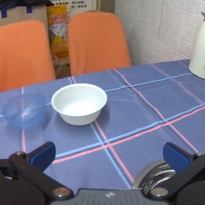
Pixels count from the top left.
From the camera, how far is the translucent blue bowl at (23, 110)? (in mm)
Around 379 mm.
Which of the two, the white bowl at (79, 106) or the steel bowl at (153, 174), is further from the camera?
The white bowl.
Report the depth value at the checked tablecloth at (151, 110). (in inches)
Around 15.4 in.
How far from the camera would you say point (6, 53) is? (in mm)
Around 751 mm.
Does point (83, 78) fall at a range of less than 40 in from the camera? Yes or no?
Yes.
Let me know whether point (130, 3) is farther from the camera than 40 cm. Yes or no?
Yes.
